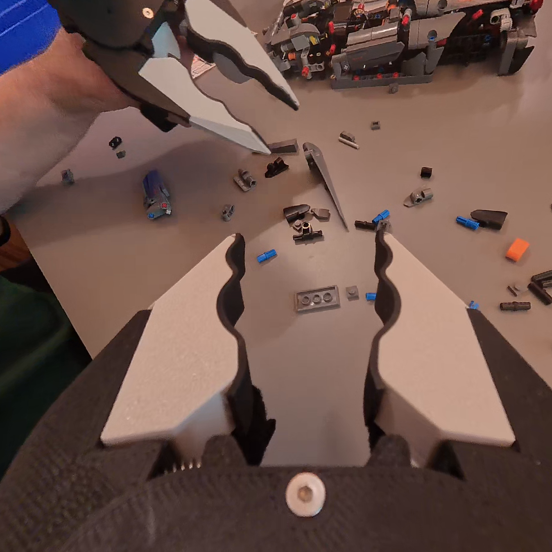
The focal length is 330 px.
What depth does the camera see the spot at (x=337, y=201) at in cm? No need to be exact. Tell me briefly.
About 26 cm.

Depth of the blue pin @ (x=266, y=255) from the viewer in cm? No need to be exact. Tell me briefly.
Close to 27 cm.

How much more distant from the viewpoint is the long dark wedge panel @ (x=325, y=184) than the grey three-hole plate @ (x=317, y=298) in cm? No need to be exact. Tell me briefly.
Something like 5 cm.

